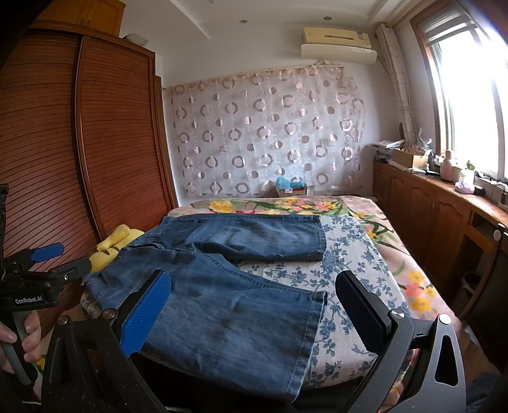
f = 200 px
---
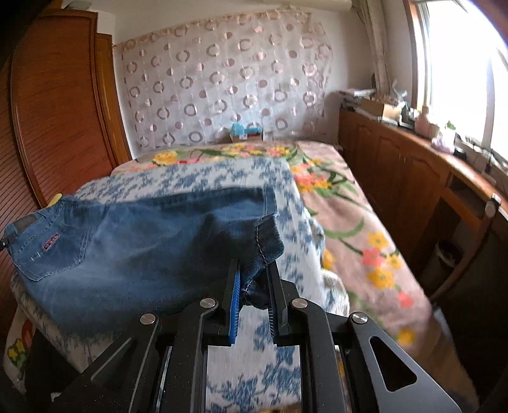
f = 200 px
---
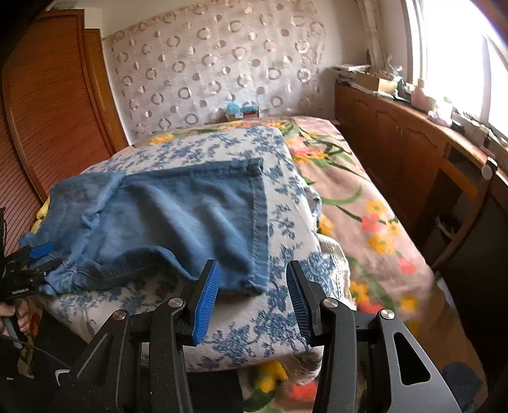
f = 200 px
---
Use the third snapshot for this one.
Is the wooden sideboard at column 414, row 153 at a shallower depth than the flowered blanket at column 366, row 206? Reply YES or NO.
NO
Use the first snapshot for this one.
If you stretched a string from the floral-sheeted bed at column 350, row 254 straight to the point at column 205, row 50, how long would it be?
around 2666 millimetres
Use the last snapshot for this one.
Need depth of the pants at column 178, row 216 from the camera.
around 269 millimetres
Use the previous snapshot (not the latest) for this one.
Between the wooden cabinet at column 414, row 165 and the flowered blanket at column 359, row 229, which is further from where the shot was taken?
the wooden cabinet
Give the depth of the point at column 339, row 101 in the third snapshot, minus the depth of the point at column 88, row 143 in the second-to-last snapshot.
833 millimetres
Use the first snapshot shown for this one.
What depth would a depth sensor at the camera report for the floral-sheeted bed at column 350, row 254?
around 332 millimetres
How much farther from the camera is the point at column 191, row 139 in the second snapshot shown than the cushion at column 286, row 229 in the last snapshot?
1814 millimetres
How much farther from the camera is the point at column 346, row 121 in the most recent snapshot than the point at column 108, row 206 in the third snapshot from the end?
789 millimetres
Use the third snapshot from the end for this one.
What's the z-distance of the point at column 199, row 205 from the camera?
around 1437 millimetres
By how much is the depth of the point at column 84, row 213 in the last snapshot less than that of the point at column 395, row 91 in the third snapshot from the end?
1300 millimetres
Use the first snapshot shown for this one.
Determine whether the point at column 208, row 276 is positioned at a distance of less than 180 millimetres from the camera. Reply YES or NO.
NO
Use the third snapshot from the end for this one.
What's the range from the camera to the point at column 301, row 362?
around 151 millimetres
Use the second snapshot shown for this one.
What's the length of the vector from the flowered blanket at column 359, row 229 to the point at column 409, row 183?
around 784 millimetres
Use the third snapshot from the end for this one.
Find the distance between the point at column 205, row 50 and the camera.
around 1858 millimetres
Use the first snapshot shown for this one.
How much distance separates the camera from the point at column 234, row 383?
around 135 millimetres
